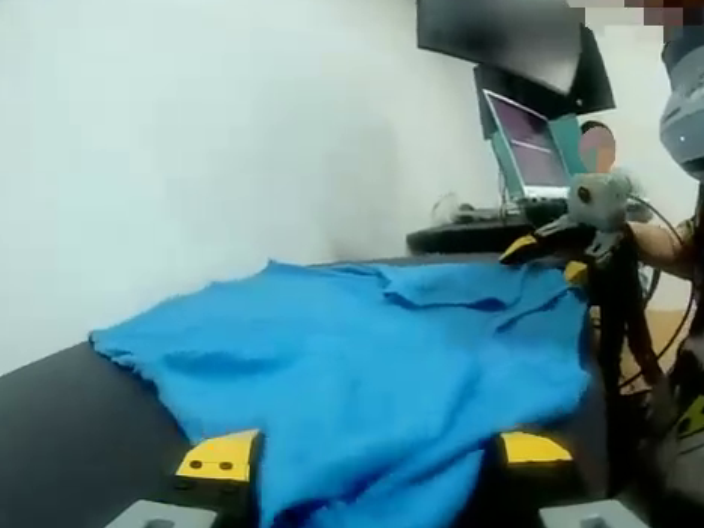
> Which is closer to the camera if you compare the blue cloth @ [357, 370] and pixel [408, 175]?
The blue cloth @ [357, 370]
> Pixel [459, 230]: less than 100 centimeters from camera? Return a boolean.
False
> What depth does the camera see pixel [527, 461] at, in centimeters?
Approx. 7.3 centimeters
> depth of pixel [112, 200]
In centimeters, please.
Approx. 49.5 centimeters
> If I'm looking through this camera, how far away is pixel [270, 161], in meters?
Approx. 0.839 meters
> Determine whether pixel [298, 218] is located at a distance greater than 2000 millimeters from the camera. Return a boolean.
False
